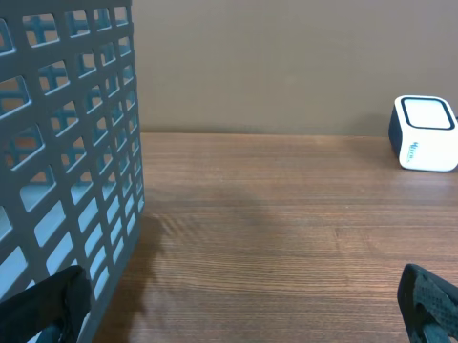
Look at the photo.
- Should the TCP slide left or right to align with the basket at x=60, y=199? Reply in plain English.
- In the photo, the basket at x=60, y=199 is found to the left of the gripper.
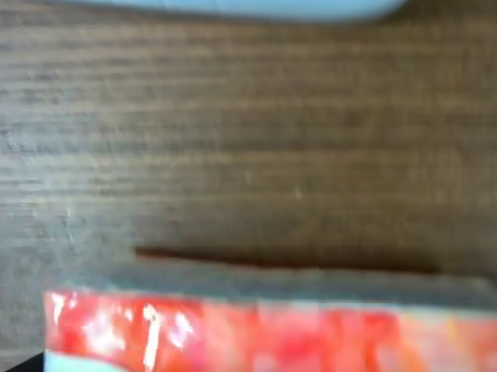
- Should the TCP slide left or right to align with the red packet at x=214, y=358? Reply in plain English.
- In the photo, the red packet at x=214, y=358 is found to the left of the gripper.
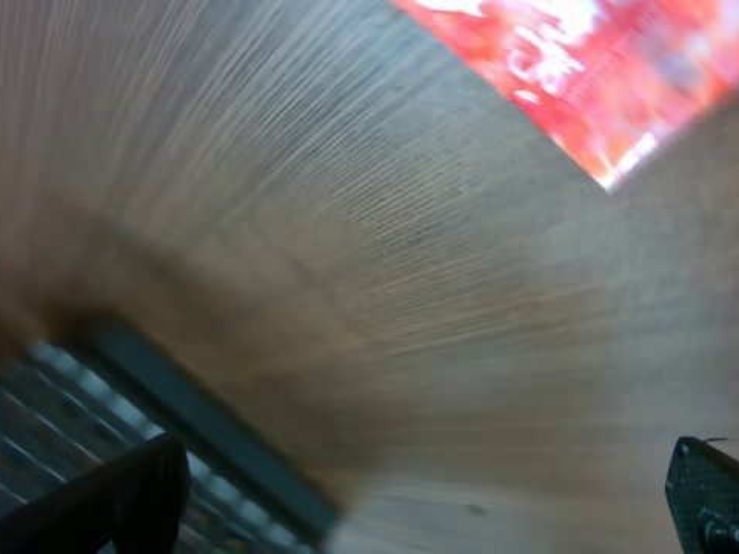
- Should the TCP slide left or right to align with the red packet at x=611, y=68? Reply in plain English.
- In the photo, the red packet at x=611, y=68 is found to the right of the gripper.
